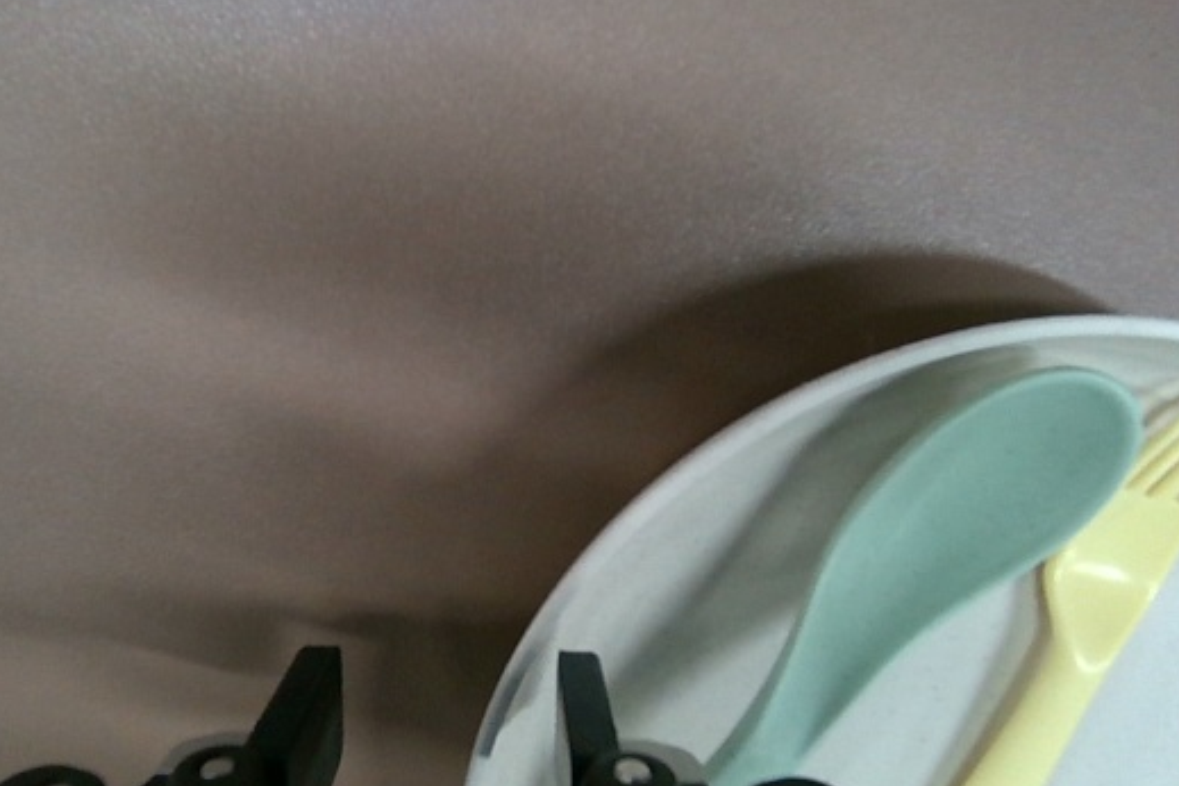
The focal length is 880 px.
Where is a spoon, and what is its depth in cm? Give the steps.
Position in the image: (925, 548)
Opposite edges: (768, 676), (1119, 383)
Span in the image = √((1119 - 768)² + (676 - 383)²) = 457 px
Actual span ≈ 7.8 cm
Depth = focal length · actual span / span in the image = 880 · 7.8 / 457 = 15.0 cm
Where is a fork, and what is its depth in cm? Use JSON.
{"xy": [1096, 605], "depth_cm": 17.6}
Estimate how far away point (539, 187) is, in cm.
14.6
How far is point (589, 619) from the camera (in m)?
0.164
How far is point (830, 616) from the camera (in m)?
0.161
